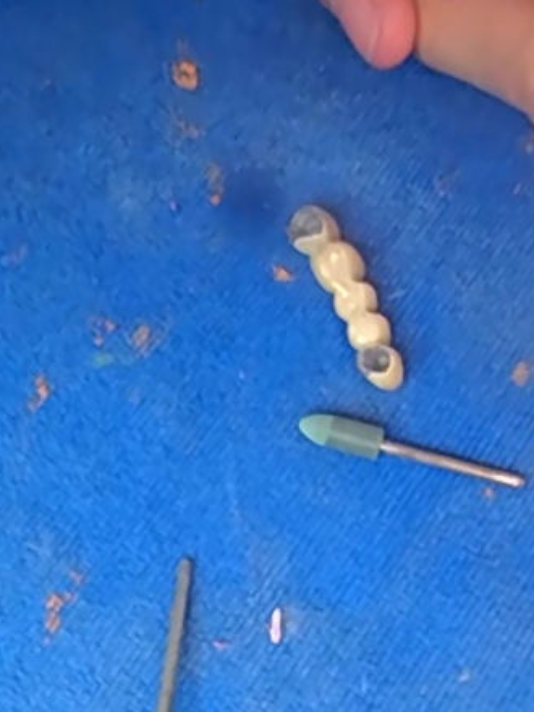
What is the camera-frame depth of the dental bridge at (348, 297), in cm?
17.3
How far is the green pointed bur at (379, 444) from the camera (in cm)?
16.6
